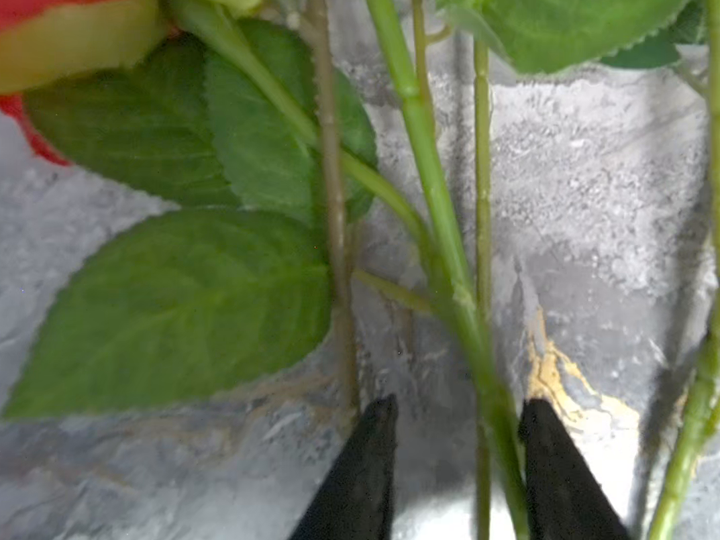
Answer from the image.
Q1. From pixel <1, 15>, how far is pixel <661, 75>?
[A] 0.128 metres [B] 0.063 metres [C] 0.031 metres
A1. A

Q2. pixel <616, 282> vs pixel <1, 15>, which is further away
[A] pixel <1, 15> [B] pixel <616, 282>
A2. B

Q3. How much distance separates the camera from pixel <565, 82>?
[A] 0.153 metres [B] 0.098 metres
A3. B

